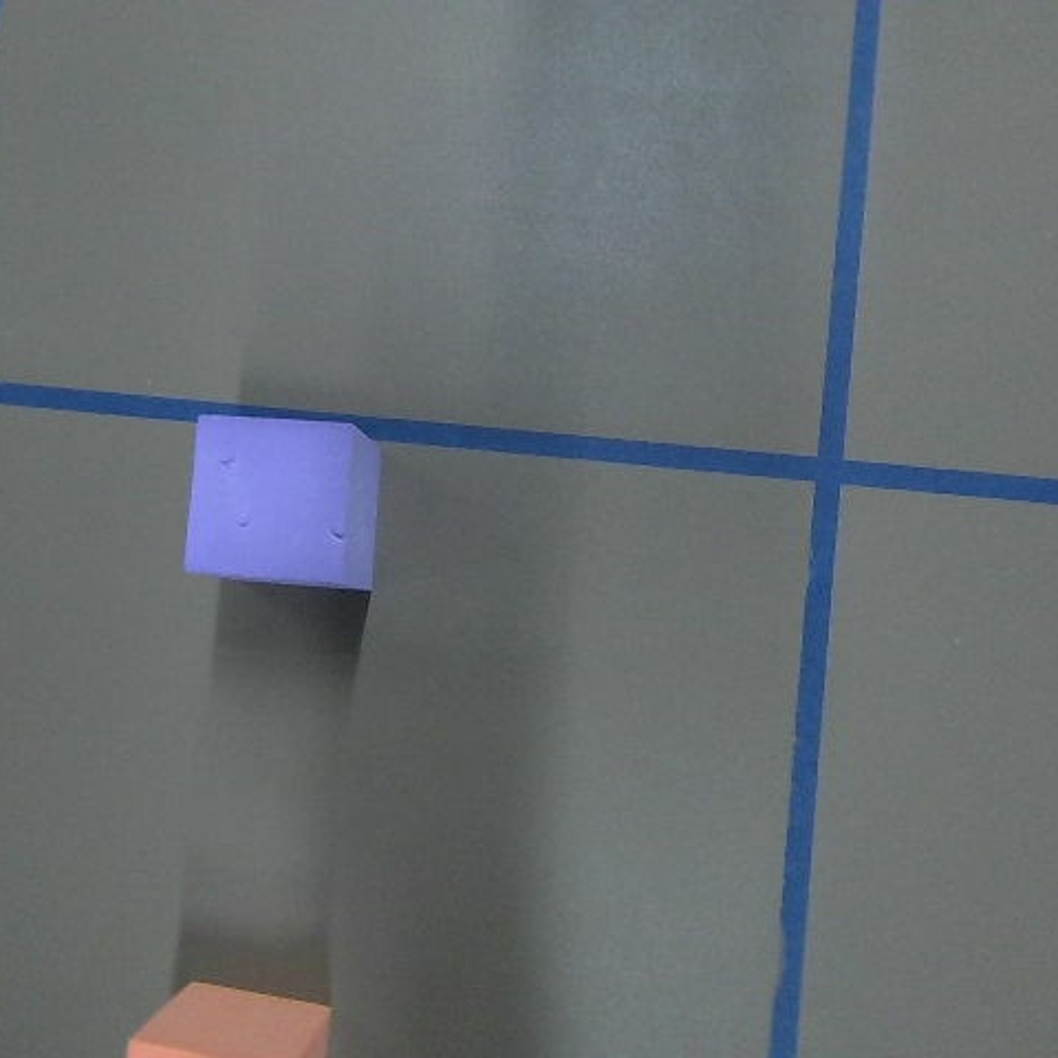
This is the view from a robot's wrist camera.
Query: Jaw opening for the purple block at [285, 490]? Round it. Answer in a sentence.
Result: It measures about 3 inches.
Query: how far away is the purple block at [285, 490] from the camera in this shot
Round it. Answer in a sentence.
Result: It's 15 inches away.
